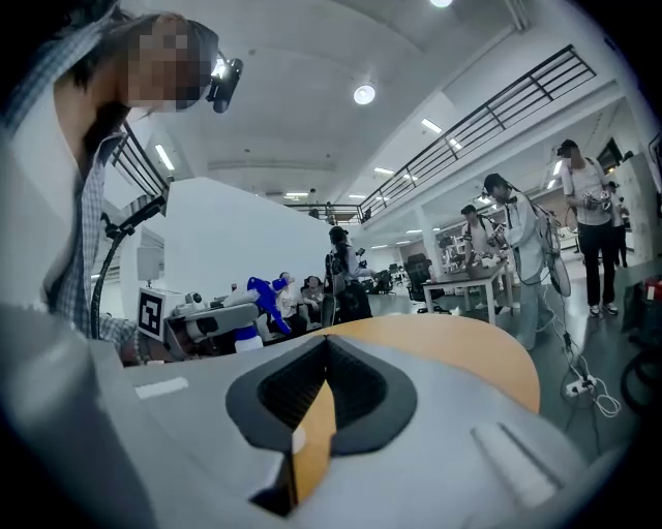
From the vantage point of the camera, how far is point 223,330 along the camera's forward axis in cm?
14.7

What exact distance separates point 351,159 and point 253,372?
4092 millimetres

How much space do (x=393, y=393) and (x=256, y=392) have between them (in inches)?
2.10

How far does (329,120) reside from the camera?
90.90 inches

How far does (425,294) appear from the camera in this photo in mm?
1425

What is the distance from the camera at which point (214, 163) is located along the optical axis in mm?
2648

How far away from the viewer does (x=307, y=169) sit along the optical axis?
343.7 centimetres

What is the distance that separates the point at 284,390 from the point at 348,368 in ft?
0.116

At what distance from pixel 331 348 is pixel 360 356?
2.5 cm

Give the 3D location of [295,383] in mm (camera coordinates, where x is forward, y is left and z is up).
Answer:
(71, 20, -64)

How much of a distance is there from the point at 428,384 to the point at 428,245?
2.911 meters

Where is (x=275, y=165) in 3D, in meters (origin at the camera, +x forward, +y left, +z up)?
(3.188, 1.355, 2.336)

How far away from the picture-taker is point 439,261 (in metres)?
2.335

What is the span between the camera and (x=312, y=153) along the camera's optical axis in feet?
10.004

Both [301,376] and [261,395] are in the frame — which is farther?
[301,376]

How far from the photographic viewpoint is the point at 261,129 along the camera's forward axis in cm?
224.5

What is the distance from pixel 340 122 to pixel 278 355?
360.6 cm

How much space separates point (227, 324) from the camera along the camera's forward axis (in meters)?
0.150

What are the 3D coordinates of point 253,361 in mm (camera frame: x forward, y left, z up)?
(67, 40, -49)
